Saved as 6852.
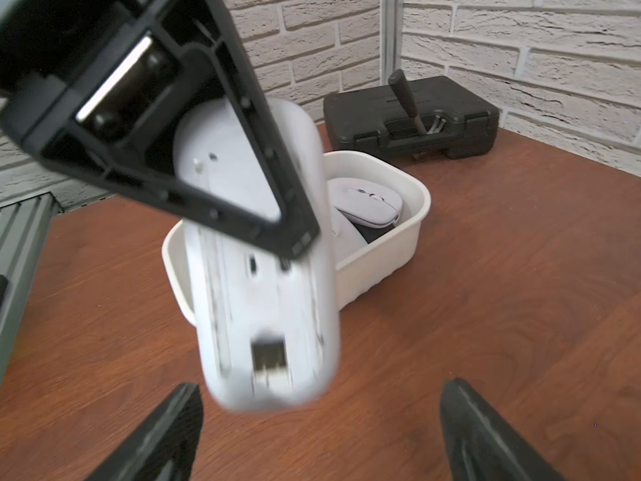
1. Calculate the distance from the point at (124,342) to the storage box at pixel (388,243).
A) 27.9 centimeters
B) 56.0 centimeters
A
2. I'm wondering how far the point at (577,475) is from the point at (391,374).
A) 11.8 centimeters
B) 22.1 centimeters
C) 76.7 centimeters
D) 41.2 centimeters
A
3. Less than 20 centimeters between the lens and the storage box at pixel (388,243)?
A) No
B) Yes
A
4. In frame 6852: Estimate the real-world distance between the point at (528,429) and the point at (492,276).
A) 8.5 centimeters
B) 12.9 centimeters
B
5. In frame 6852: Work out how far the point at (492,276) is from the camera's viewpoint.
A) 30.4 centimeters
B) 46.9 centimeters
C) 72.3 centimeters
A
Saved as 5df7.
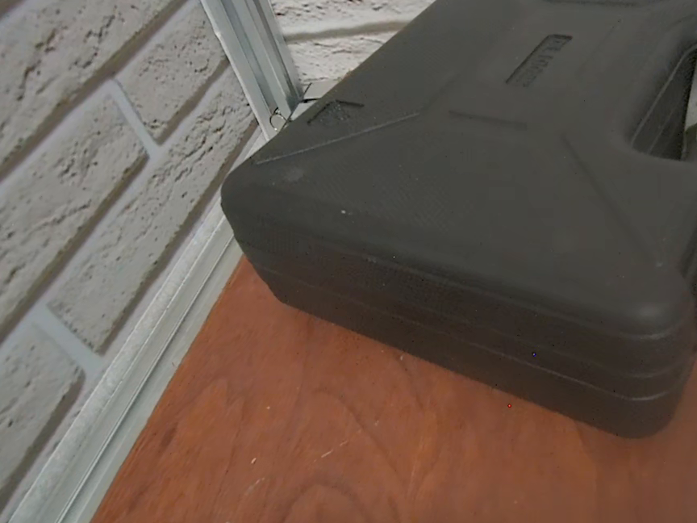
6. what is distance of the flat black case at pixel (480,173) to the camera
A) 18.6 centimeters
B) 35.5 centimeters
A
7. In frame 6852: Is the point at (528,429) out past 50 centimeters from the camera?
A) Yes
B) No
B
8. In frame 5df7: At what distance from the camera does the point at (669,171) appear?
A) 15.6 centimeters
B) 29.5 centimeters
A
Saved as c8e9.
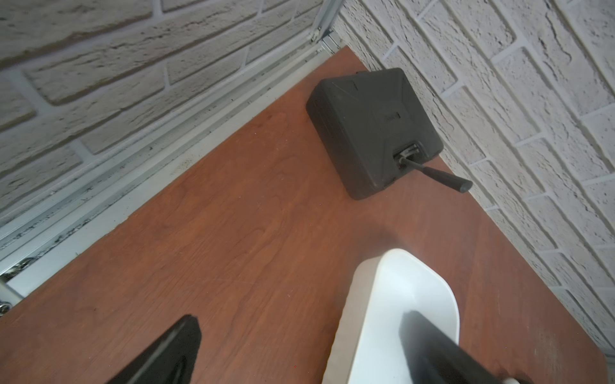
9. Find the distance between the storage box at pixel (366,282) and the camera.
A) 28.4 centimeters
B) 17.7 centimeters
A
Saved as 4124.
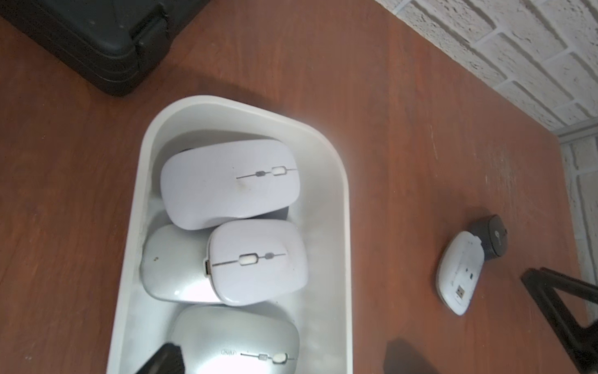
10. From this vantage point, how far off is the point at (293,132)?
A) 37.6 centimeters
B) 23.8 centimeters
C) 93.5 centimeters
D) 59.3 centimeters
B
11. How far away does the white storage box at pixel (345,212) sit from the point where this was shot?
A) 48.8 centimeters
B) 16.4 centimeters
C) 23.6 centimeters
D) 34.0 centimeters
C
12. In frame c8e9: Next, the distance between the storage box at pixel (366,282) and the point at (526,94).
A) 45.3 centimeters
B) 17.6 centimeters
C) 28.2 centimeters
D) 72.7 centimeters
A
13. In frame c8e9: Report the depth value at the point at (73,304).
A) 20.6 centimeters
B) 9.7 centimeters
A
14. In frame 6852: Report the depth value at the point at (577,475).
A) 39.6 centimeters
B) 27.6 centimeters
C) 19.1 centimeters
C
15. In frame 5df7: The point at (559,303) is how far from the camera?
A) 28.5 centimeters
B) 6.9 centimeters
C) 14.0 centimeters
C
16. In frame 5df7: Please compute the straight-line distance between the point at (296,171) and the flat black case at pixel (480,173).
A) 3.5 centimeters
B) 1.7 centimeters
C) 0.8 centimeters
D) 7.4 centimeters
D
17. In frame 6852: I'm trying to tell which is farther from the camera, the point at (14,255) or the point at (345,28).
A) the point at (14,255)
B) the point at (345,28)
B
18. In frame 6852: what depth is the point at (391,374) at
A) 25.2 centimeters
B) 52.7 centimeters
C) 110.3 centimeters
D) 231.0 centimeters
A
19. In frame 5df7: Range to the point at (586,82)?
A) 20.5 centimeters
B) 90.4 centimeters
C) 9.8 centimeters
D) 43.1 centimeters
A
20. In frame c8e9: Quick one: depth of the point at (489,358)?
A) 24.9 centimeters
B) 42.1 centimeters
B
